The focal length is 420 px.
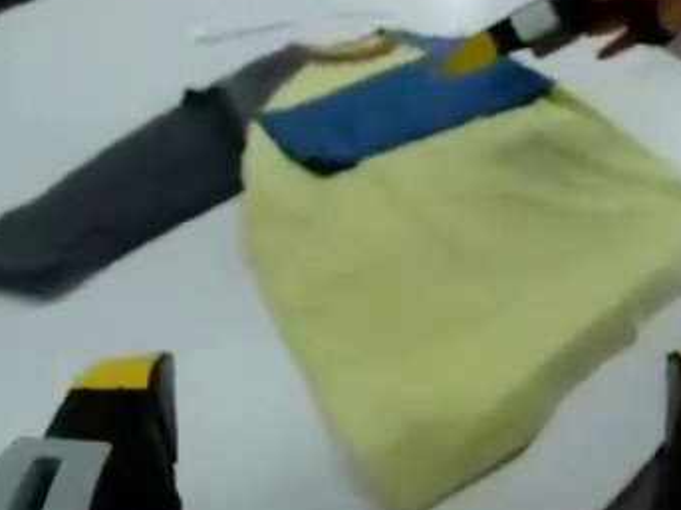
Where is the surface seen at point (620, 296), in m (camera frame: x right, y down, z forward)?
(0.167, 0.032, 0.216)

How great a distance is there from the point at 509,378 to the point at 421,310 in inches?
2.30

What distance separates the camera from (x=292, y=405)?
7.54 inches

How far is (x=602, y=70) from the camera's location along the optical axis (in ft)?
1.416

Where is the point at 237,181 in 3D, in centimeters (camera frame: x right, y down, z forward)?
(-7.3, -4.9, 28.8)

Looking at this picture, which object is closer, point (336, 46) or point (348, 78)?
point (348, 78)

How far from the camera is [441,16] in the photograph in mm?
518

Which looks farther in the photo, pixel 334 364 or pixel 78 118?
pixel 78 118

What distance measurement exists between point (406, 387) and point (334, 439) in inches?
1.67

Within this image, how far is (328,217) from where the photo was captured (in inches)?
10.30

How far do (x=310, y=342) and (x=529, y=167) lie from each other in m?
0.212

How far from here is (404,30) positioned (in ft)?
1.545

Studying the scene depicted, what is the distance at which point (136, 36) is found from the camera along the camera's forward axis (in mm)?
473

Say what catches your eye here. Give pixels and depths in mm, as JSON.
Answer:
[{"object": "grey sleeve", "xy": [104, 201], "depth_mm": 272}]

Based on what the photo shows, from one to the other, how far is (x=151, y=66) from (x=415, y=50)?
0.305 meters

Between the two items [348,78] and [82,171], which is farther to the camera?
[348,78]

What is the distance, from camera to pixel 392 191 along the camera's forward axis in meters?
0.276

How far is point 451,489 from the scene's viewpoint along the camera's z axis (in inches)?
6.39
